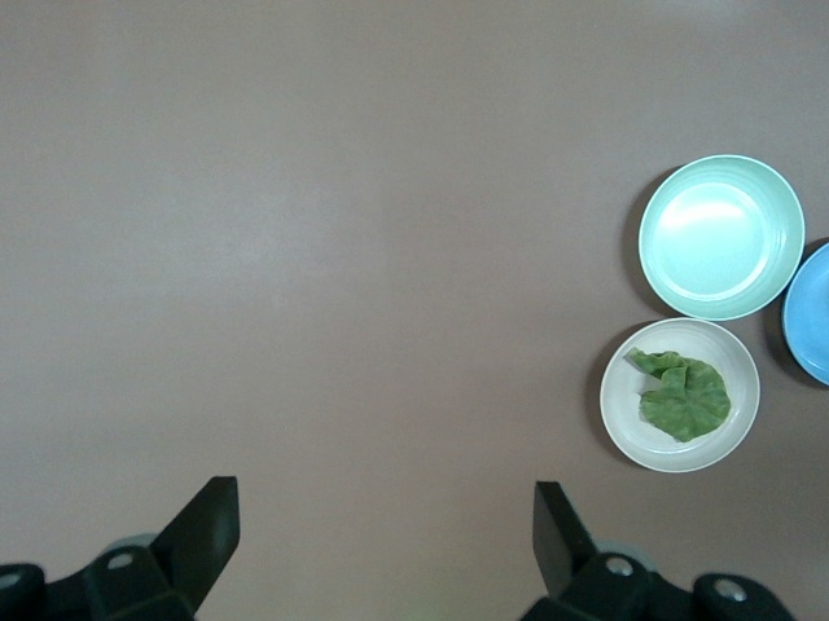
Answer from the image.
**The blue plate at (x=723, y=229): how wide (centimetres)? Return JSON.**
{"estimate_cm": 19.0}

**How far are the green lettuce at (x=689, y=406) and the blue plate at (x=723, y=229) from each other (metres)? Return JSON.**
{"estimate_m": 0.223}

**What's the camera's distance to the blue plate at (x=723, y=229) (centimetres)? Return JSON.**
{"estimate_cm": 61.1}

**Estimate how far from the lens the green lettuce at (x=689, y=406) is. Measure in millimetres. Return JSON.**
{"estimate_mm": 622}

